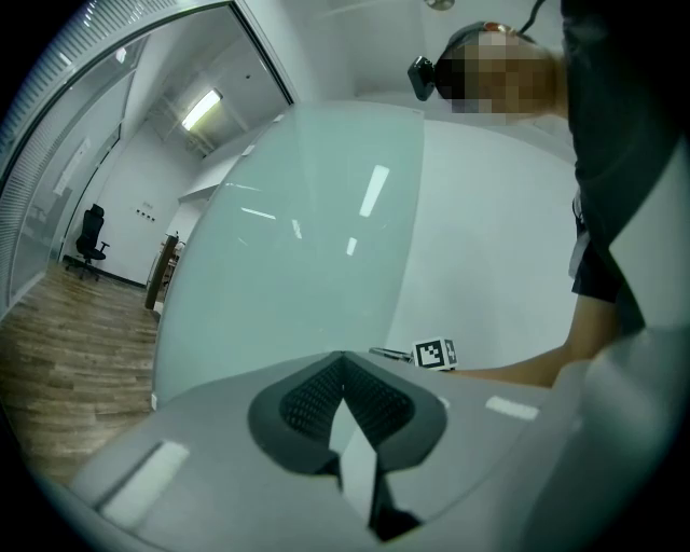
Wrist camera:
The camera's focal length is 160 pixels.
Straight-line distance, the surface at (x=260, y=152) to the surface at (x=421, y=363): 1.101 metres.
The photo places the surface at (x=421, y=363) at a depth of 0.283 metres.
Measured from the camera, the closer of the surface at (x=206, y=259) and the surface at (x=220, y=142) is the surface at (x=206, y=259).
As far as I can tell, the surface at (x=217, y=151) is 2.170 metres from the camera.
